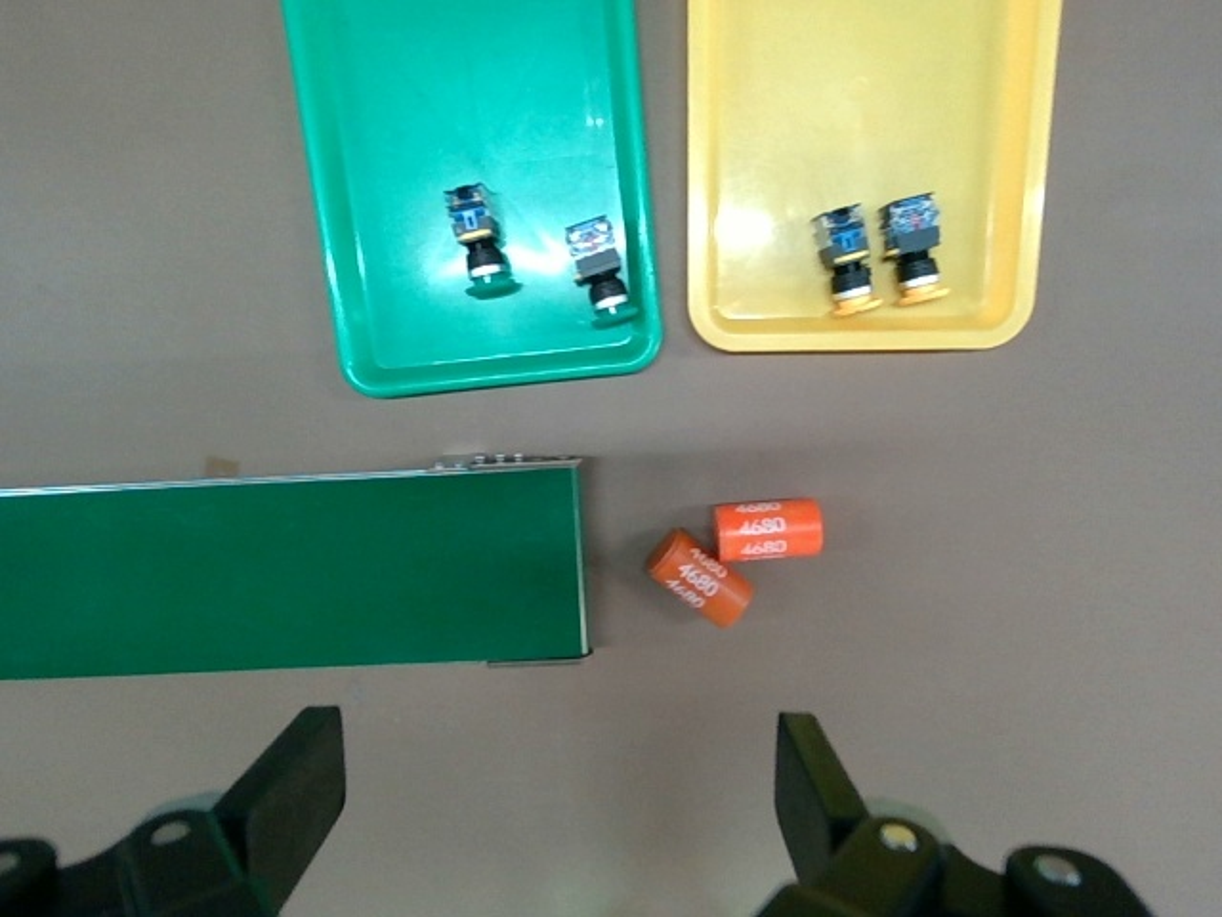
Taking its longest dimension, the orange cylinder at (680, 564) measures about 8.7 cm.
The orange cylinder at (680, 564) is approximately 4.2 cm in width.
The z-distance from the camera to the orange cylinder at (680, 564) is 59.3 cm.
The picture puts the green tray at (426, 96) at a depth of 56.4 cm.
